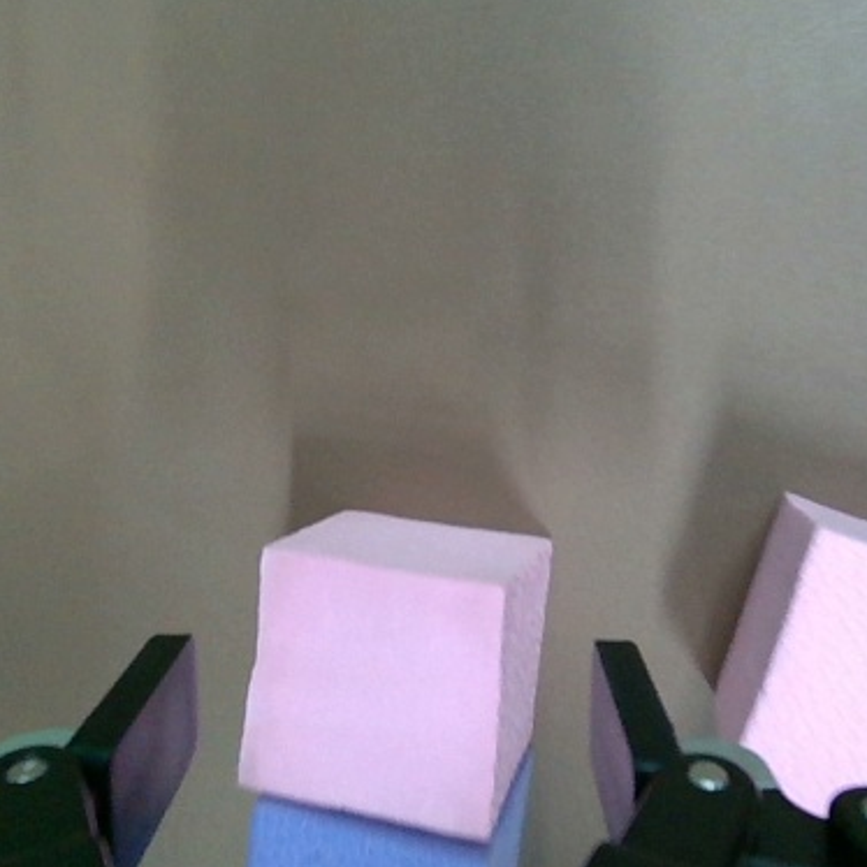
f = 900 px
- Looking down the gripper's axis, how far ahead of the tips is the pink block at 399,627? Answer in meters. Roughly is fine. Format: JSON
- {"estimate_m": 0.03}
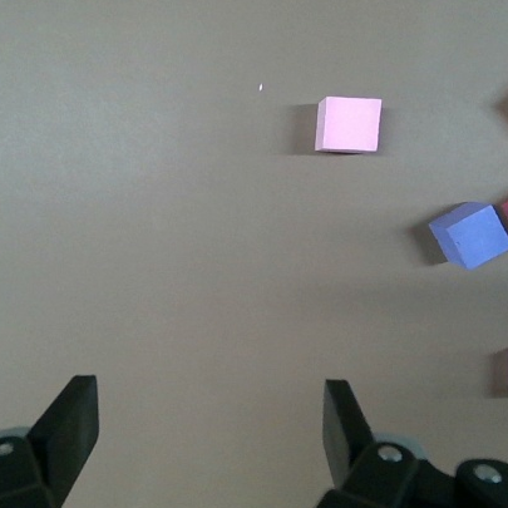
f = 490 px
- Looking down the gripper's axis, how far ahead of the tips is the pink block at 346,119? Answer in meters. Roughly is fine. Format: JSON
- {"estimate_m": 0.40}
